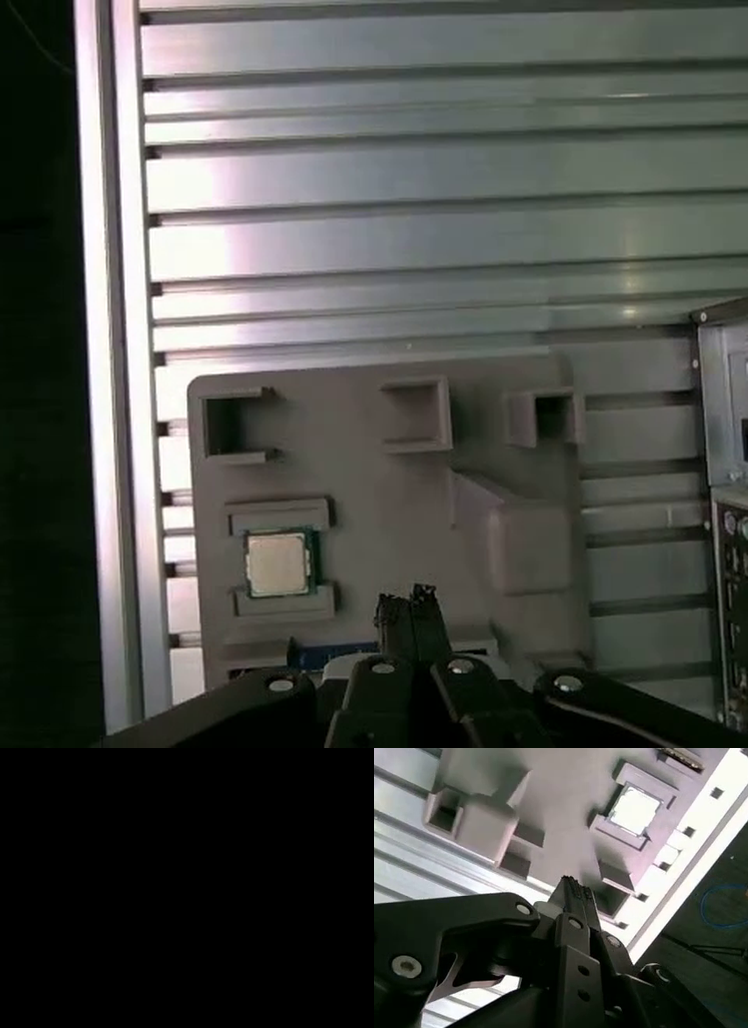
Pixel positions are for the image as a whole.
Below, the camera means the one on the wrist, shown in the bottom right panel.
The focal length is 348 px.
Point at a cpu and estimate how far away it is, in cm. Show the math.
Pixel: (634, 808)
Edges: (617, 800), (651, 820)
Apparent size = √((651 - 617)² + (820 - 800)²) = 39 px
Physical size ≈ 3.5 cm
Depth = focal length × physical size / apparent size = 348 × 3.5 / 39 = 31.2 cm
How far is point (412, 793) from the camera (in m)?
0.33
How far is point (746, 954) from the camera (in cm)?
125.3
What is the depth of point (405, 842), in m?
0.35
